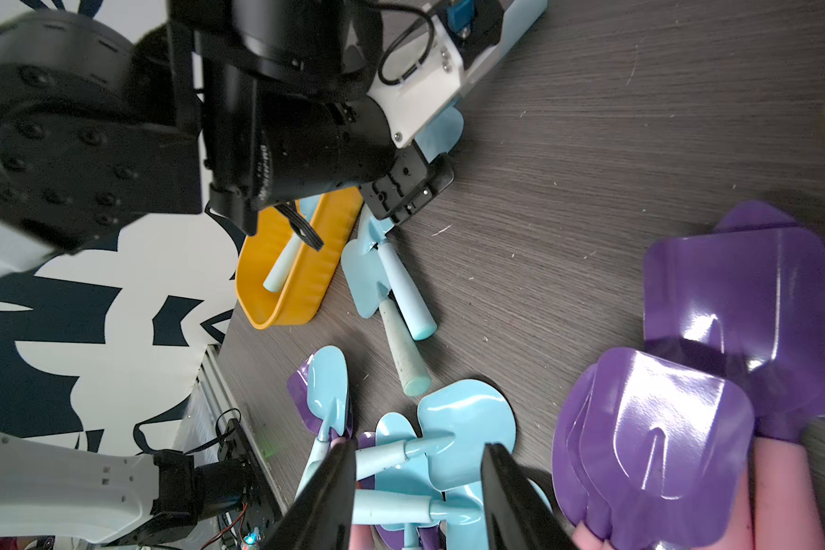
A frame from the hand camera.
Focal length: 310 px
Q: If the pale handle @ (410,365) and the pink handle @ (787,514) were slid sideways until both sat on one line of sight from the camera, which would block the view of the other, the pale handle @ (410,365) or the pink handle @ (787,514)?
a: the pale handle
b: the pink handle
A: b
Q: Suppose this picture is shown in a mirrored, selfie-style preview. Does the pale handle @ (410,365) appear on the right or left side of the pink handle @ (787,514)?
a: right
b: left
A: a
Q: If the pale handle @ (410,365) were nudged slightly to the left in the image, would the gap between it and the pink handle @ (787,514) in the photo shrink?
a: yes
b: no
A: b
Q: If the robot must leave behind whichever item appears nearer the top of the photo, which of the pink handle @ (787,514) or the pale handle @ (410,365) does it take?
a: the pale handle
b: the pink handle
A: b
